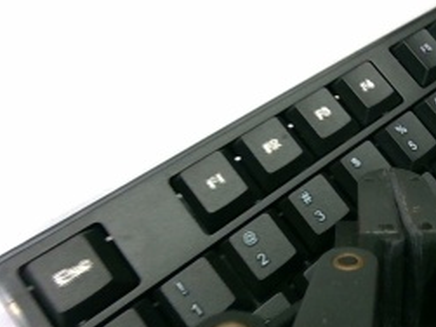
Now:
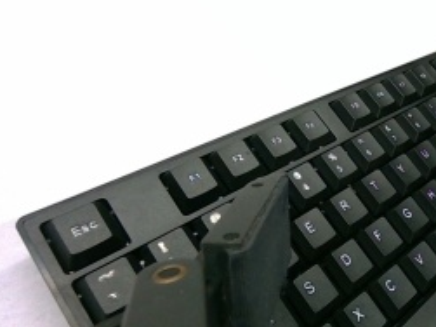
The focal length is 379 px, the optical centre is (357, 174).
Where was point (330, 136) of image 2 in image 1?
[396, 98]
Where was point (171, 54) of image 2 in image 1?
out of view
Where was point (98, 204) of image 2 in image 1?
[89, 233]
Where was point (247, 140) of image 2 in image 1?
[282, 116]
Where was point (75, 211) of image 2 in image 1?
[60, 247]
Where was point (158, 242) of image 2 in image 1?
[175, 281]
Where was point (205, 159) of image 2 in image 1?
[228, 150]
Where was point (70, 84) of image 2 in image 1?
[50, 54]
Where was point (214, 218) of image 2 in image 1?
[249, 237]
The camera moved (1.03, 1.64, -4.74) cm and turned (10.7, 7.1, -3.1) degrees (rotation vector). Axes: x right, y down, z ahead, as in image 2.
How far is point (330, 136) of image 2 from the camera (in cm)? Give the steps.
Same point in image 1: (396, 98)
Lens distortion: small
Without the rotation = (396, 98) rotated by (-10.7, -7.1, 3.1) degrees = (351, 171)
Disparity in y = 171 - 136 = 35 px
Pixels from centre = 171 - 174 = -3 px
Depth = (focal length * move down - pixels from centre * move ahead) / disparity = (379 * 1.64 - (-3) * (-4.74)) / 35 = (621.56 - 14.22) / 35 = 607.34 / 35 = 17.4 cm
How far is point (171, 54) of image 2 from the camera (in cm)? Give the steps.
Same point in image 1: out of view, so can't triangulate
Depth by eye ≈ 19.4 cm
